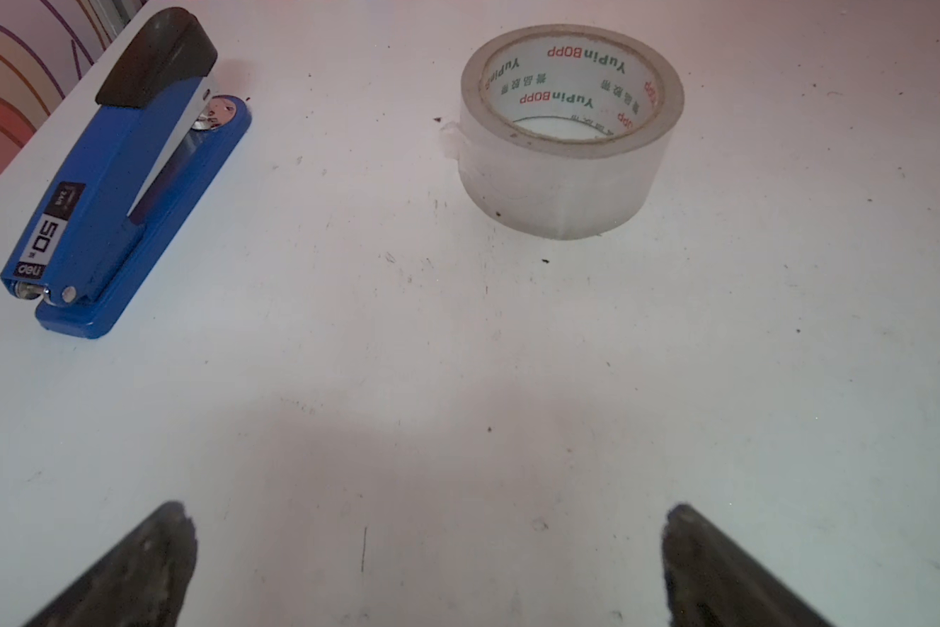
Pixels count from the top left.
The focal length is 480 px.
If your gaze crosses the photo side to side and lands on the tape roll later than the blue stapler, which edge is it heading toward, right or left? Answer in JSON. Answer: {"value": "right"}
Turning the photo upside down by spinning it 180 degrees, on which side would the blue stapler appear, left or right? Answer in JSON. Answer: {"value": "right"}
